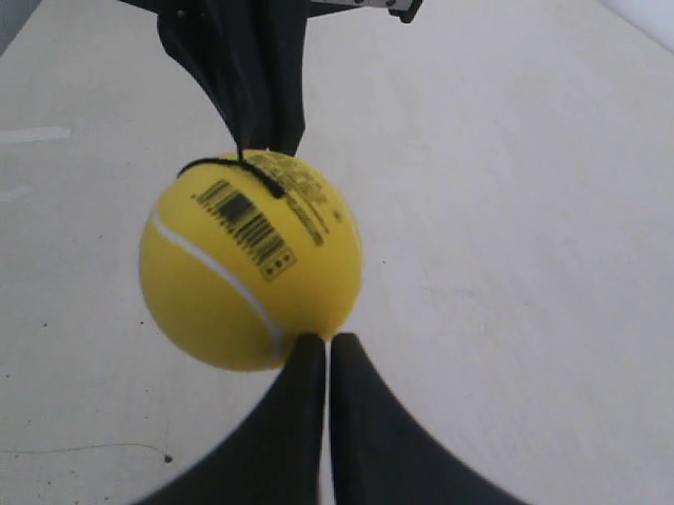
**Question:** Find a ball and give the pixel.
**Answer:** x=249, y=274

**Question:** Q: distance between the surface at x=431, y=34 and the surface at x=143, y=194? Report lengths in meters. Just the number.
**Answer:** 0.383

